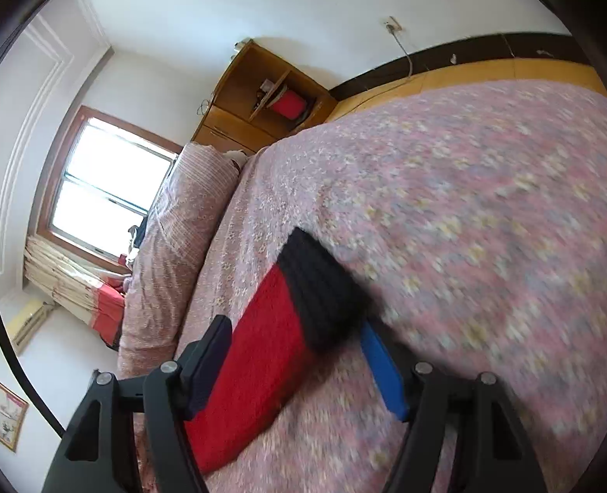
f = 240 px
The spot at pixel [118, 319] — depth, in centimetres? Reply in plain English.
That's 191 centimetres.
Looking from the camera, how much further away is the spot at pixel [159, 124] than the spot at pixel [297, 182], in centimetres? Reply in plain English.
That's about 164 centimetres.
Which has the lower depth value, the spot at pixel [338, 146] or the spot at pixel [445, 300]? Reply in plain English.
I'd say the spot at pixel [445, 300].
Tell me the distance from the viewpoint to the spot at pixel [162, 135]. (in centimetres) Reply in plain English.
Close to 197 centimetres.
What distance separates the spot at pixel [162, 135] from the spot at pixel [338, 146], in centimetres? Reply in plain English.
About 254 centimetres.
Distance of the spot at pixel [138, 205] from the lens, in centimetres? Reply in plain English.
Looks like 216 centimetres.
